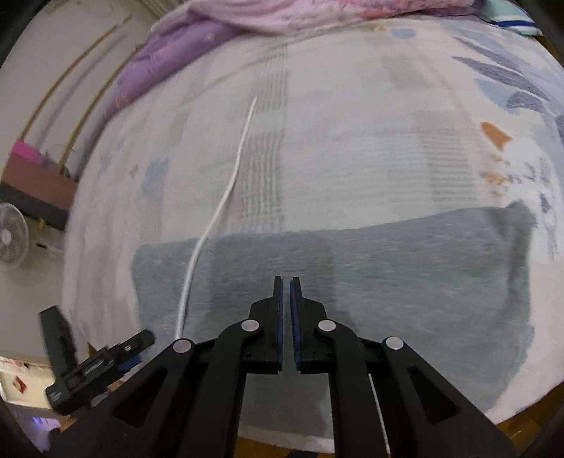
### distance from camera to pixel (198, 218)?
27.2 centimeters

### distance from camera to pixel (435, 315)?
14.3 centimeters

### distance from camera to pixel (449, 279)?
14.7 centimeters

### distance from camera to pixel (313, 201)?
21.7 centimeters

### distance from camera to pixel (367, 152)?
21.0 centimeters

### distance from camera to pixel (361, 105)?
23.0 centimeters

